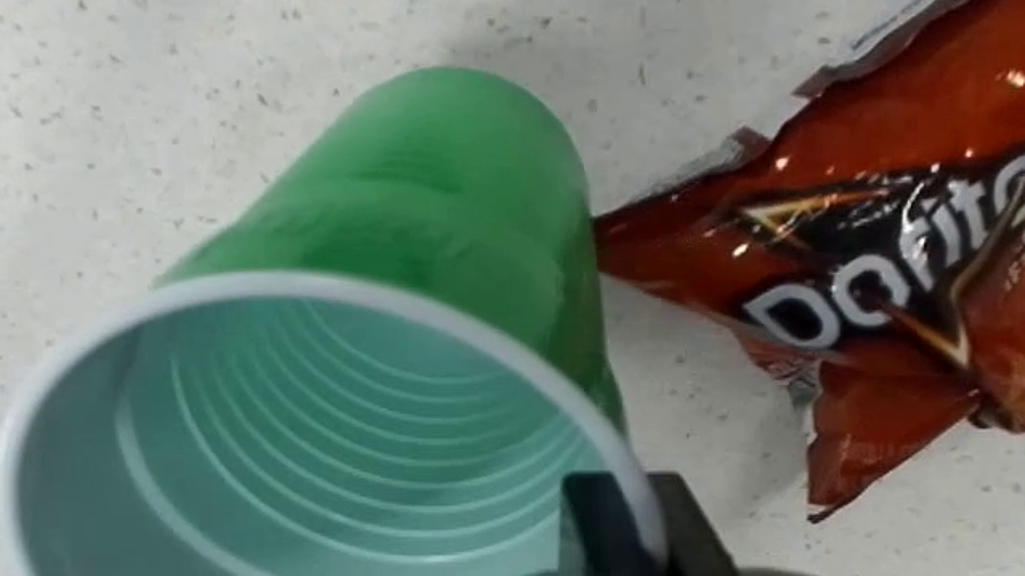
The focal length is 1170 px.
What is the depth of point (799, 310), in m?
0.262
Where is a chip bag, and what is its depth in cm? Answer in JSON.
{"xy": [899, 249], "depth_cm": 25.1}
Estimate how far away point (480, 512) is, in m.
0.217
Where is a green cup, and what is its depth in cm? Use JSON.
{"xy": [294, 445], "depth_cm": 22.0}
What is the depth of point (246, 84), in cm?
30.8
